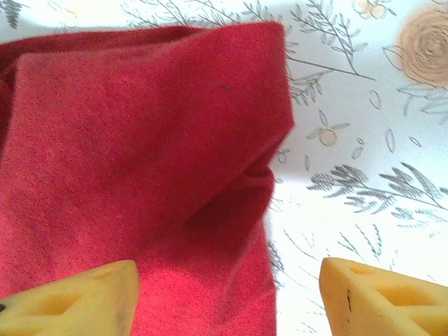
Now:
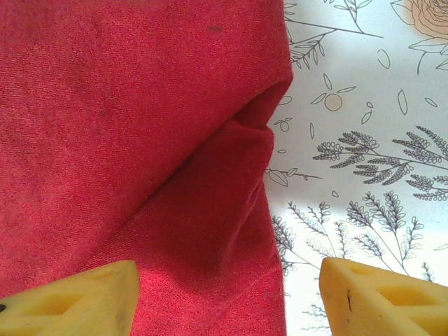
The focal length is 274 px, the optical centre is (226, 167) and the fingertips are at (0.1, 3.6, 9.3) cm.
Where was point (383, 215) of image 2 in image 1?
[369, 242]
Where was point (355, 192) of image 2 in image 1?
[344, 220]
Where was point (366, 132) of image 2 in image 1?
[356, 166]
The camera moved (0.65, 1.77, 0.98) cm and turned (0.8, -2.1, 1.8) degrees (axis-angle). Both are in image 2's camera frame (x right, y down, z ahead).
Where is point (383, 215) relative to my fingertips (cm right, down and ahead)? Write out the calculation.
Match in image 1: (369, 242)
Lens distortion: small
With the camera's turn undone = (369, 242) rotated by (-0.8, 2.1, -1.8) degrees = (385, 243)
Disparity in y = 243 - 215 = 28 px
Pixels from centre = 243 - 167 = 76 px
Depth = (focal length * move down - pixels from centre * move ahead) / disparity = (274 * 1.77 - 76 * 0.98) / 28 = (484.98 - 74.48) / 28 = 410.5 / 28 = 14.7 cm
Right of the camera = (x - centre x) * depth / focal length = (383 - 226) * 14.7 / 274 = 8.4 cm
Down from the camera = (y - centre y) * depth / focal length = (215 - 167) * 14.7 / 274 = 2.6 cm
From the fingertips = (right, down, depth) - fingertips = (8.4, 2.6, 14.7) - (0.1, 3.6, 9.3) = (8.3, -1.0, 5.4) cm
If I closed now, would that point be between the fingertips? no
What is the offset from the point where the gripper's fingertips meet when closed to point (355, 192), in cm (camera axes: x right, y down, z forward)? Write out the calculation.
Match in image 1: (344, 220)
Lens distortion: small
With the camera's turn undone = (344, 220) rotated by (-0.8, 2.1, -1.8) degrees = (358, 221)
Disparity in y = 221 - 192 = 29 px
Pixels from centre = 221 - 167 = 54 px
Depth = (focal length * move down - pixels from centre * move ahead) / disparity = (274 * 1.77 - 54 * 0.98) / 29 = (484.98 - 52.92) / 29 = 432.06 / 29 = 14.9 cm
Right of the camera = (x - centre x) * depth / focal length = (355 - 226) * 14.9 / 274 = 7.0 cm
Down from the camera = (y - centre y) * depth / focal length = (192 - 167) * 14.9 / 274 = 1.4 cm
From the fingertips = (right, down, depth) - fingertips = (7.0, 1.4, 14.9) - (0.1, 3.6, 9.3) = (6.9, -2.2, 5.6) cm
If I closed now, would that point be between the fingertips? no
